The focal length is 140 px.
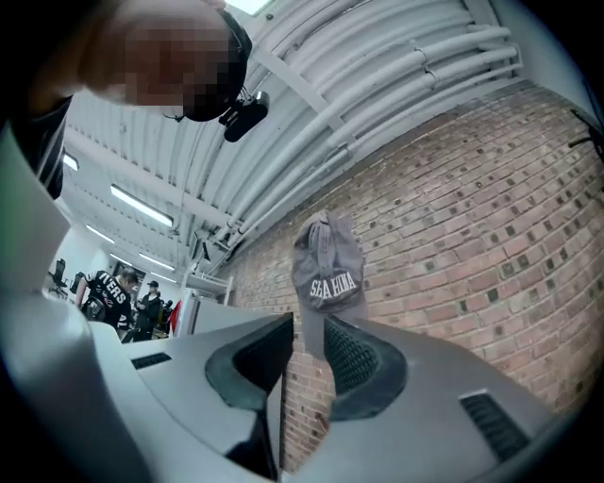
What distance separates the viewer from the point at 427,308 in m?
0.381

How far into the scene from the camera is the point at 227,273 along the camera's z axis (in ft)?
7.984

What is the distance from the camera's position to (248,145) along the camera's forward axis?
1.231 m

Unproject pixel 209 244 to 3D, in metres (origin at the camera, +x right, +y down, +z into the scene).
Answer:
(-1.631, 0.066, 2.219)

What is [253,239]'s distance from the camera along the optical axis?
2039 mm

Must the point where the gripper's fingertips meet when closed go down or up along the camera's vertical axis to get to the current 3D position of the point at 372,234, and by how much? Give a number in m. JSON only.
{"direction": "up", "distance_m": 0.087}

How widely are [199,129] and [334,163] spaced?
138.7 centimetres

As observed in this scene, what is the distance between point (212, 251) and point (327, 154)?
253.9 centimetres

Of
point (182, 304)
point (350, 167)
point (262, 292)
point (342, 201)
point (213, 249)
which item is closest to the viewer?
point (182, 304)

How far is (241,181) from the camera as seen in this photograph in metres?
1.599

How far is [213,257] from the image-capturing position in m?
2.618

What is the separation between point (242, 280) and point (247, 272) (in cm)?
15.8

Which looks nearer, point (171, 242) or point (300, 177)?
point (300, 177)

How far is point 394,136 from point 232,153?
1.519 meters

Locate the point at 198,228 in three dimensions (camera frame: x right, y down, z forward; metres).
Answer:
(-2.065, -0.242, 2.425)

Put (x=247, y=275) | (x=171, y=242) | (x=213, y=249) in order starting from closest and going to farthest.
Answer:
(x=247, y=275) → (x=213, y=249) → (x=171, y=242)

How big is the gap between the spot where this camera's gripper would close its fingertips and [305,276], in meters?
0.112

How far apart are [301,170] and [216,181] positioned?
4.057ft

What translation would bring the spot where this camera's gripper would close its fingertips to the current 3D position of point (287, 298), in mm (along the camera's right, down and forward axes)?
(-106, 351, 844)

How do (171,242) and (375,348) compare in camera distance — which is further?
(171,242)

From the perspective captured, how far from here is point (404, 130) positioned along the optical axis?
752 mm

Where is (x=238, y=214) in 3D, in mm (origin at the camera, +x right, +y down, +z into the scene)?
(-744, -302, 1523)

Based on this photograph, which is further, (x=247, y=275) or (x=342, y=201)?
(x=247, y=275)

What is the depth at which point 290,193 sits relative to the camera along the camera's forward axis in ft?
4.121

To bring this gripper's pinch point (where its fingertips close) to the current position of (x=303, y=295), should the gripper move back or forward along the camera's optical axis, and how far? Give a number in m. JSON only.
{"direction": "forward", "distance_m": 0.100}

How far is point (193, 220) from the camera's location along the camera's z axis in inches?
87.18

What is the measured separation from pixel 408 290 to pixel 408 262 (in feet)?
0.368
